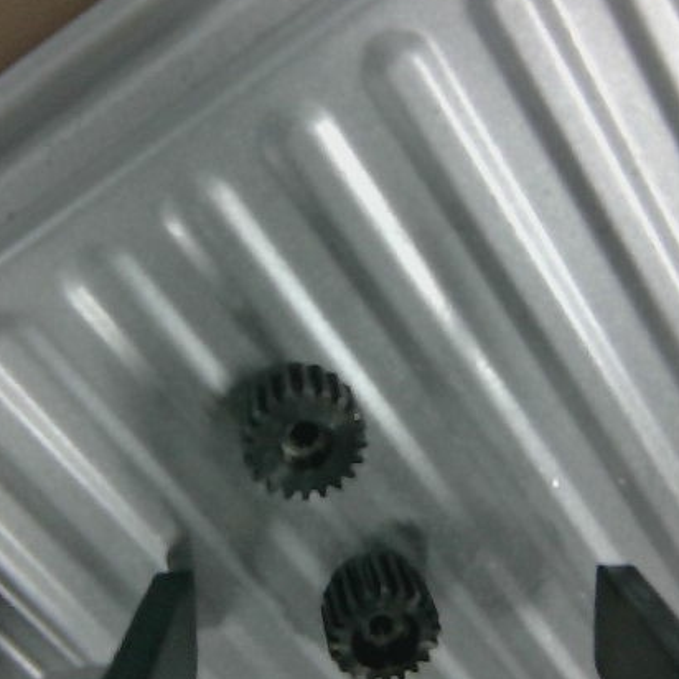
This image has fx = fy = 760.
Query: how wide would u say the gear at column 381, row 613 is
Report lengths in millimeters.
Result: 20 mm
